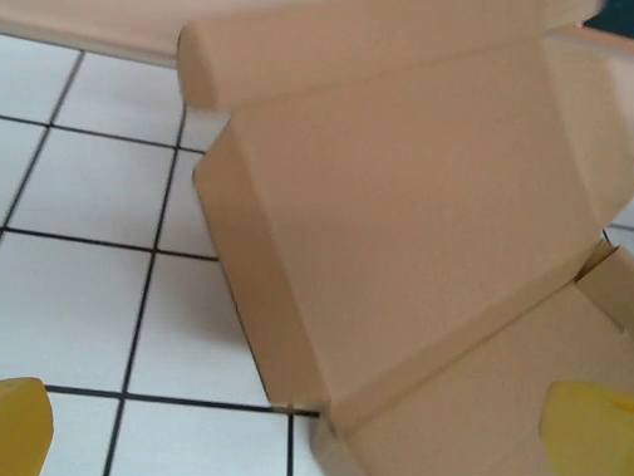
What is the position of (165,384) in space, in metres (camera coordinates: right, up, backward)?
(-0.090, -0.087, -0.292)

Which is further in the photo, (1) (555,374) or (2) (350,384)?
(1) (555,374)

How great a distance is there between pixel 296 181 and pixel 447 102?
117 mm

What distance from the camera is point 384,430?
31.1 cm

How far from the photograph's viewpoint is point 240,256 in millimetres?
247

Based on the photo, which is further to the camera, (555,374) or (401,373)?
(555,374)

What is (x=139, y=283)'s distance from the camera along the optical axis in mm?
323

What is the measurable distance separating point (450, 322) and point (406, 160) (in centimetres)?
9.9

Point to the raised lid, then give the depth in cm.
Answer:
(392, 209), 27.2 cm

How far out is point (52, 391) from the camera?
0.897 ft

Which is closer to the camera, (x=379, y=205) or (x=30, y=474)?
(x=30, y=474)

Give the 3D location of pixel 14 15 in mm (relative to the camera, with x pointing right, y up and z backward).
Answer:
(-278, 204, -432)

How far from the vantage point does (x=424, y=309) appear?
285 millimetres

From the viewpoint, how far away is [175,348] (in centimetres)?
30.6

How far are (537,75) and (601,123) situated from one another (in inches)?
3.00

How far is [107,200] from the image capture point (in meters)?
0.35

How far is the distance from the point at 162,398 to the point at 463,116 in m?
0.25

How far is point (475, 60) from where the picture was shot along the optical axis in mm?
309
